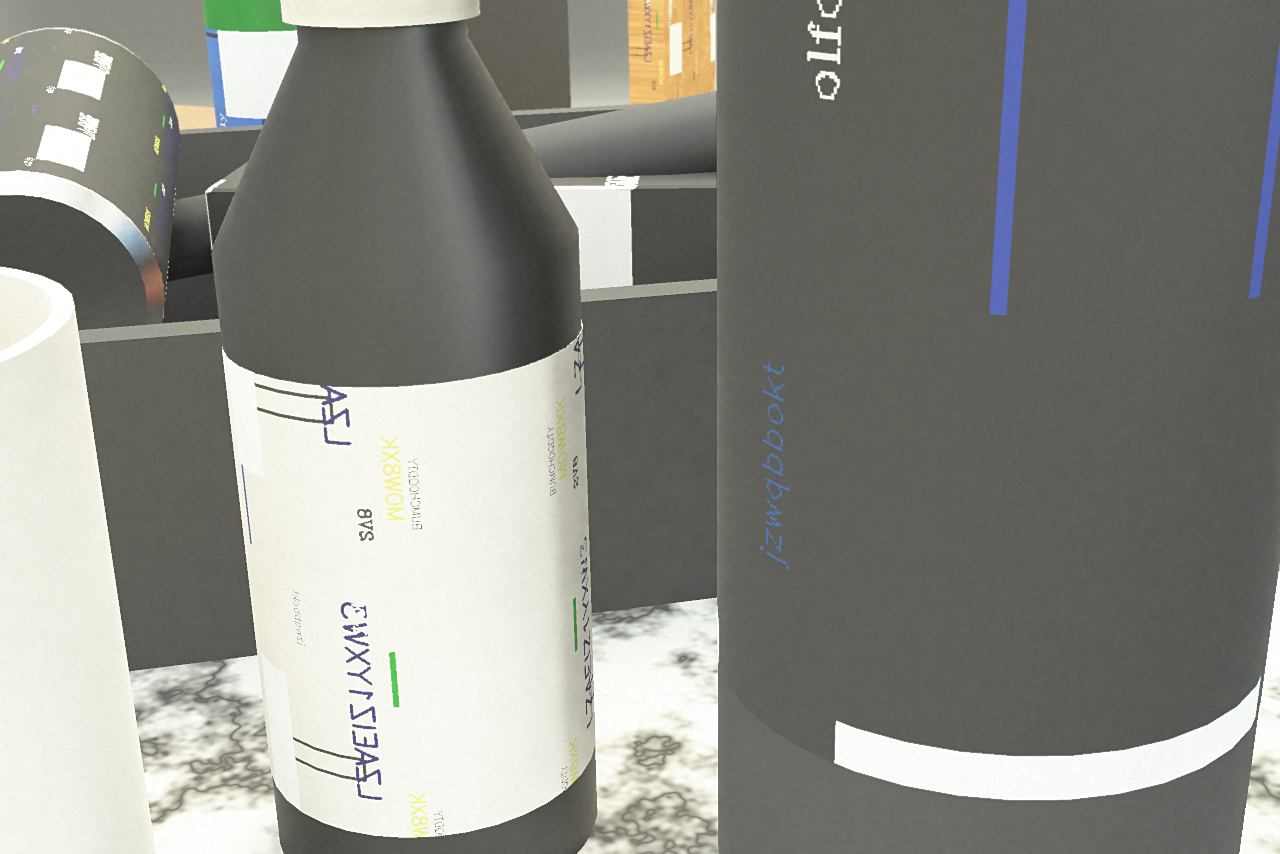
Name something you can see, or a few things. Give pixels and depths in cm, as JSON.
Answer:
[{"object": "bottle", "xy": [410, 448], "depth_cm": 23.5}]

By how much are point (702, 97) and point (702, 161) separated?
1.9 centimetres

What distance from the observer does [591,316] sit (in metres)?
0.341

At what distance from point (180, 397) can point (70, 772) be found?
11.0cm

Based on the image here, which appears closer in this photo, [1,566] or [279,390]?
[1,566]

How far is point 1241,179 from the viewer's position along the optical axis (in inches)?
7.72

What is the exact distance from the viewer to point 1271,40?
7.54 inches

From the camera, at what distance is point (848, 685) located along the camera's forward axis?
0.226 meters

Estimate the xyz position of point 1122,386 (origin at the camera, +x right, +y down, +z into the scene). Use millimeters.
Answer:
(62, -5, 201)

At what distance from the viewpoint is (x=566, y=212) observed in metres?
0.252

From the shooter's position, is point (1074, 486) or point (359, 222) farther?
point (359, 222)

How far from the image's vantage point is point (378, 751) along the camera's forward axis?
10.00 inches

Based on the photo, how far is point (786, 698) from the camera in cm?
23.6

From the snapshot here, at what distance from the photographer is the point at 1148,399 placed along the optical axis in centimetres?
20.3

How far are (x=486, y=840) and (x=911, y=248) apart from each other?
126 mm

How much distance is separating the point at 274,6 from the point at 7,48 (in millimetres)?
123

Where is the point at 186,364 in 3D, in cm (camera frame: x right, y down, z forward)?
(-9.3, -1.3, 32.4)

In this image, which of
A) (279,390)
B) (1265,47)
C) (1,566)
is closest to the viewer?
(1265,47)
